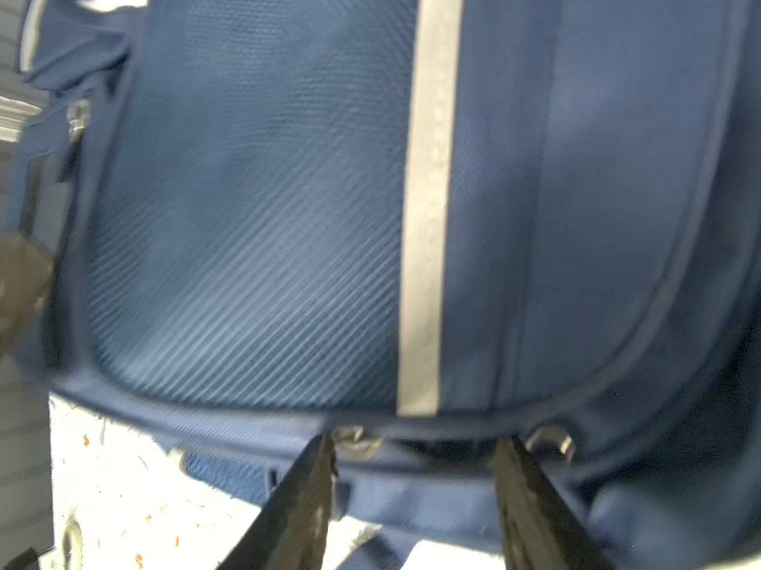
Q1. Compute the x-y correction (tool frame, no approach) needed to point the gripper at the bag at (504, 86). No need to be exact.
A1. 18 mm to the right and 80 mm up

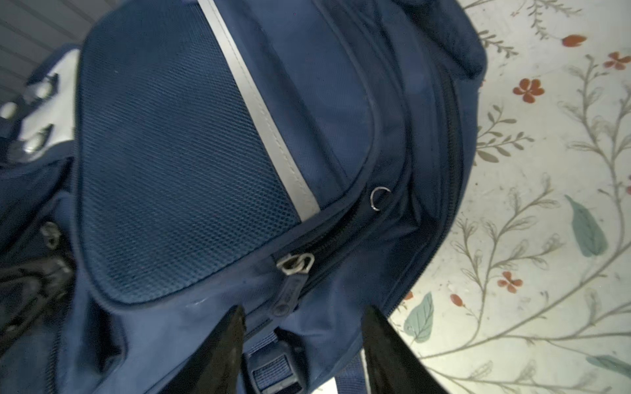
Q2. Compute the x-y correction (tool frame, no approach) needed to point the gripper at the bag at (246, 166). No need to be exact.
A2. 27 mm to the left and 49 mm up

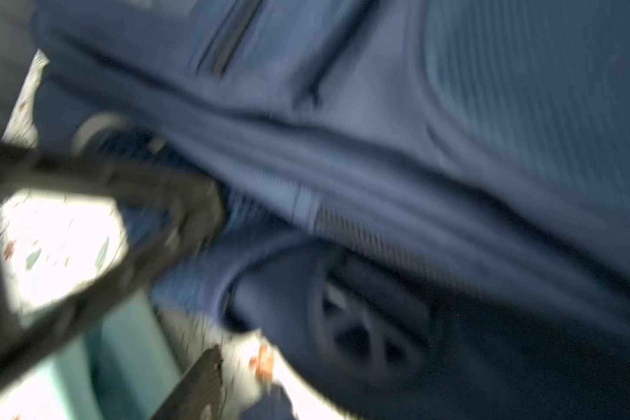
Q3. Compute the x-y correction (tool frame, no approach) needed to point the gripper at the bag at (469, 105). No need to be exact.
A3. 34 mm to the right and 77 mm up

